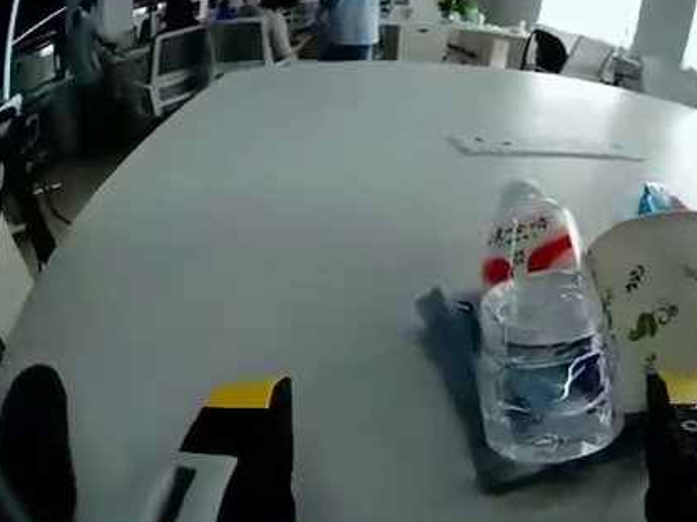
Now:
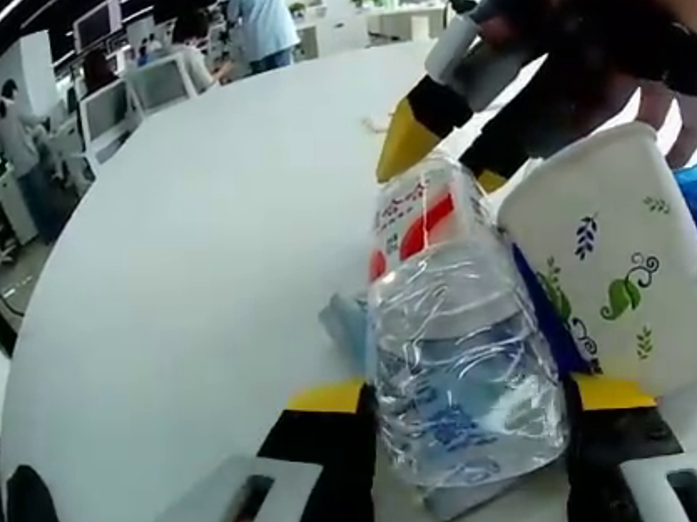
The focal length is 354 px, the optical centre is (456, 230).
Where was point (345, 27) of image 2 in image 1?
[427, 34]
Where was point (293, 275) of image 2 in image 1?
[382, 259]
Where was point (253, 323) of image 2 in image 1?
[339, 292]
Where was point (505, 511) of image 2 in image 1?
[538, 489]
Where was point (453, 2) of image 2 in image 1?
[537, 34]
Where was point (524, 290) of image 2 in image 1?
[600, 313]
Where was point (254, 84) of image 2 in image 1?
[342, 69]
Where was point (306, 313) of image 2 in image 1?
[393, 295]
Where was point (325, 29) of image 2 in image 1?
[408, 31]
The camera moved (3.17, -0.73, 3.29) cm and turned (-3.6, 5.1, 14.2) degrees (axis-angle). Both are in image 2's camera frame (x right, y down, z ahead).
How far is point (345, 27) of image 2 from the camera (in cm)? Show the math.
Same point in image 1: (427, 34)
Lens distortion: too large to triangulate
Depth ≈ 256.9 cm
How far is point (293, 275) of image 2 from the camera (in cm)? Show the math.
Same point in image 1: (382, 259)
Lens distortion: too large to triangulate
Depth ≈ 18.9 cm
